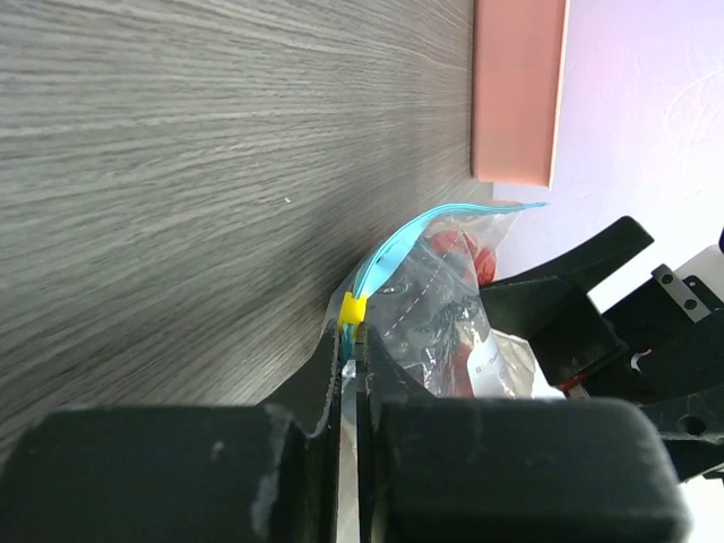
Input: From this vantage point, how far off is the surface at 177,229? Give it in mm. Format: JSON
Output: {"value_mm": 115}
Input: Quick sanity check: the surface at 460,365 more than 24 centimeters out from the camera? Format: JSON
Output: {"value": false}
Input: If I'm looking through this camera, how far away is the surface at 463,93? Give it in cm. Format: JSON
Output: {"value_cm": 41.9}
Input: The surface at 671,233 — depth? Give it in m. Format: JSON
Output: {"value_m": 0.660}
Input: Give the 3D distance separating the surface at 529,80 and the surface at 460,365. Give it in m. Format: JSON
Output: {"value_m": 0.354}
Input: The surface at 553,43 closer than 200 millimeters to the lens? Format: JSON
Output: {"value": false}
